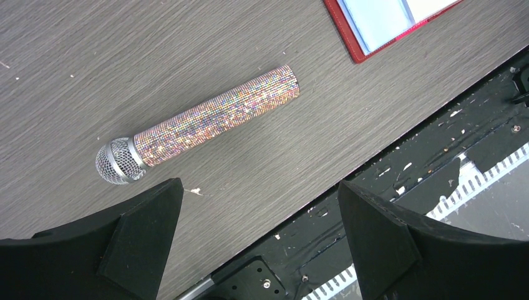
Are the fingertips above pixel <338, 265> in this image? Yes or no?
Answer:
yes
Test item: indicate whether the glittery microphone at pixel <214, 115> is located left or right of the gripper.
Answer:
left
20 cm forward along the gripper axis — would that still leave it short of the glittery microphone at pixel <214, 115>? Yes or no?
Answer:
no
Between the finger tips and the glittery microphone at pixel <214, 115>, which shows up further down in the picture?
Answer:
the finger tips
